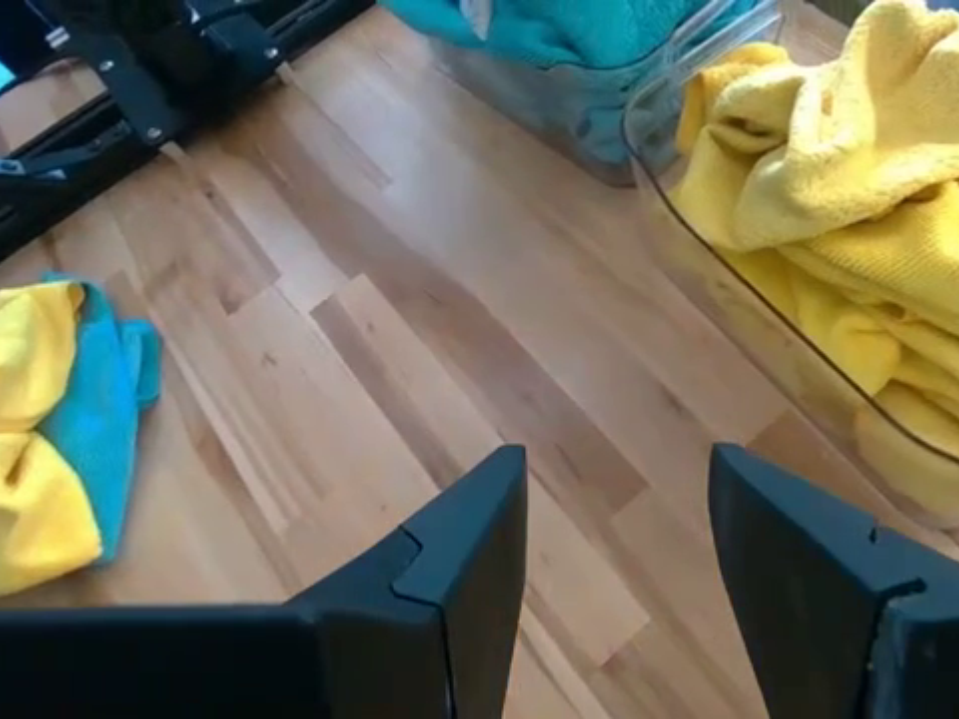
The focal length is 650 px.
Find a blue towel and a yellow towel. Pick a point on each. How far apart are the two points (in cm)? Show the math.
Blue towel: at (88, 426), depth ≈ 38.5 cm
Yellow towel: at (938, 192), depth ≈ 24.5 cm
Difference across the image ≈ 44.0 cm
Depth difference = 38.5 − 24.5 = 14.0 cm
Distance = √(difference across the image² + depth difference²) = √(44.0² + 14.0²) = 46.2 cm
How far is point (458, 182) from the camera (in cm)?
45.2
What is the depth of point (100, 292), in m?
0.452
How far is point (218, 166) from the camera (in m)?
0.498
